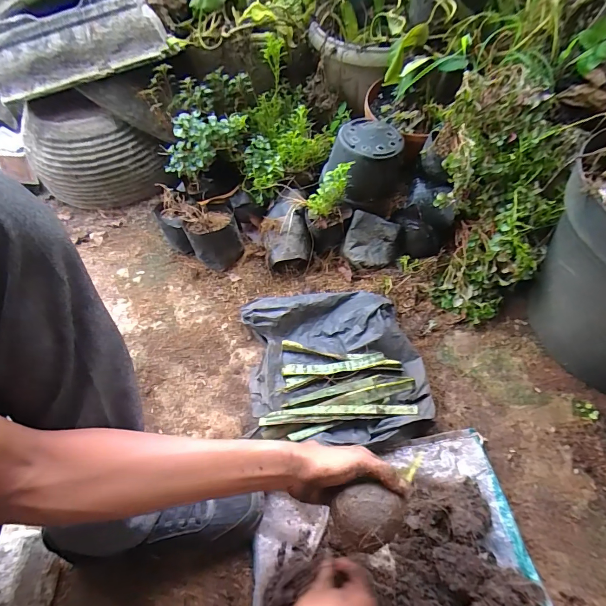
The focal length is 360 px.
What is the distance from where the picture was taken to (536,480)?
49.2 centimetres

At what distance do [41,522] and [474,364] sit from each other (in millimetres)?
596

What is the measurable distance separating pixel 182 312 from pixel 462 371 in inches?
20.68

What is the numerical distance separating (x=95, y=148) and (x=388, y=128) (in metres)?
0.670

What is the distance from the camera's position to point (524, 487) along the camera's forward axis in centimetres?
48.8

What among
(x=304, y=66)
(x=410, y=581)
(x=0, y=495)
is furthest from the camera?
(x=304, y=66)

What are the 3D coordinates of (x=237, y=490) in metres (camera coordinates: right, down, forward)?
(-0.064, 0.181, 0.346)

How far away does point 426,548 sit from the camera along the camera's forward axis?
432mm

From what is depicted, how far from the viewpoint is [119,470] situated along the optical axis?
307 mm

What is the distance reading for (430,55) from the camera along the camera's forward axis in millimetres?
690

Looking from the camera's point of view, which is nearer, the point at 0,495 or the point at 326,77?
the point at 0,495

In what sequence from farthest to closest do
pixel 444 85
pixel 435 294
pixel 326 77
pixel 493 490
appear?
pixel 326 77 → pixel 444 85 → pixel 435 294 → pixel 493 490

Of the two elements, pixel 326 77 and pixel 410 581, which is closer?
pixel 410 581

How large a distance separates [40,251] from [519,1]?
3.020 feet

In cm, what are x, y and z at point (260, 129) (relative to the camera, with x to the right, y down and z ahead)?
(-10.3, -42.0, 86.7)

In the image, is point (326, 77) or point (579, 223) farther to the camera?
point (326, 77)

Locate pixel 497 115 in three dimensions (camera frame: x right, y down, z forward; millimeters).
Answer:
(309, -297, 569)

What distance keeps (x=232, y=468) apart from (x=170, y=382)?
1.065 feet

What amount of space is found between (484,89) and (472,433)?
0.525 meters

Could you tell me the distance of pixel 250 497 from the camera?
0.457 metres

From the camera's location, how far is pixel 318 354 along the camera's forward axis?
2.053ft

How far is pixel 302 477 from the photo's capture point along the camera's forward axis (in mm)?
355

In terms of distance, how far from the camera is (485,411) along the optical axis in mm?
556
